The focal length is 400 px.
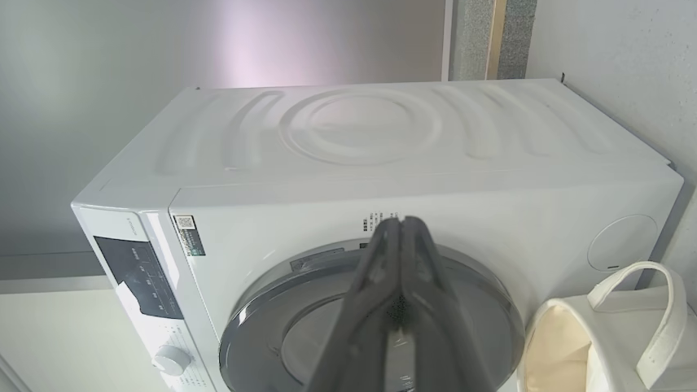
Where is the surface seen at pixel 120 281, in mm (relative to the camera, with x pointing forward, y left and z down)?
(622, 323, 121)

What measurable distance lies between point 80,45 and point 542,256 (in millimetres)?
1395

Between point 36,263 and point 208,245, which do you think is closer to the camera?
point 208,245

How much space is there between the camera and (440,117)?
67.7cm

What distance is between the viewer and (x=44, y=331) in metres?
1.825

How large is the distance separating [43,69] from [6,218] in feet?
2.062

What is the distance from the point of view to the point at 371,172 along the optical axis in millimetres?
555

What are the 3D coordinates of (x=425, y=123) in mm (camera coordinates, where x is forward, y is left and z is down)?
(664, -129, -124)

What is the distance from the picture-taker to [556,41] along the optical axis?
84.3 centimetres

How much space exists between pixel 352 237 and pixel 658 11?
23.15 inches

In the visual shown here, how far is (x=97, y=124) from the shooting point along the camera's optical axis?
139.4 cm

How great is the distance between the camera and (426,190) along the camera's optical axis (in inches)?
20.17

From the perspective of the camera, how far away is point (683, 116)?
515mm

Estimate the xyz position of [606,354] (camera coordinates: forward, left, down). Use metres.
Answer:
(0.438, -0.296, 0.186)

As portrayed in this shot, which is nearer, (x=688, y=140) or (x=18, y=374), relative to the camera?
(x=688, y=140)

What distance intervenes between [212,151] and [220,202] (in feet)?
0.442

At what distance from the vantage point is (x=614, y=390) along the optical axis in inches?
16.50

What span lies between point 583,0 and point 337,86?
1.749 ft

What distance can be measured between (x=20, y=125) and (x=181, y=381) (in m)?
1.145

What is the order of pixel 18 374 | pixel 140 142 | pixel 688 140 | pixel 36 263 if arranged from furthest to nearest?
pixel 18 374, pixel 36 263, pixel 140 142, pixel 688 140

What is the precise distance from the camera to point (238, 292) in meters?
0.602

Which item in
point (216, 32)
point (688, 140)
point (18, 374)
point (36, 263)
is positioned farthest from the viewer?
point (18, 374)

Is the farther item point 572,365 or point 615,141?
point 572,365
